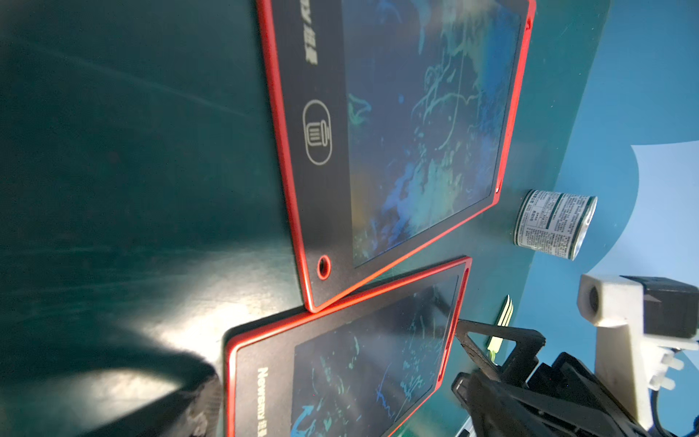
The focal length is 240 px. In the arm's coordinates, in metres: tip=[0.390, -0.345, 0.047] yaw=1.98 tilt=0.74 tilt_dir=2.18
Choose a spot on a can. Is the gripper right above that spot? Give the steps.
Can: pixel (554, 224)
Going straight down, the gripper lands at: (305, 337)
Error right in the image ~ 0.306 m
Error up in the image ~ 0.000 m
Image right, in the arm's axes = (cos(yaw), sin(yaw)) = (cos(1.98), sin(1.98)) = (-0.398, 0.917)
Image up, in the arm's axes = (-sin(yaw), cos(yaw)) = (-0.917, -0.398)
Move = error right * image right + error up * image up = 0.306 * (-0.398, 0.917) + 0.000 * (-0.917, -0.398) = (-0.122, 0.281) m
New position = tip + move = (0.390, -0.345) + (-0.122, 0.281) = (0.268, -0.064) m
Length of the move = sqrt((-0.122)**2 + 0.281**2) = 0.306 m
Lined up (within 0.02 m)? 0.306 >= 0.02, so no
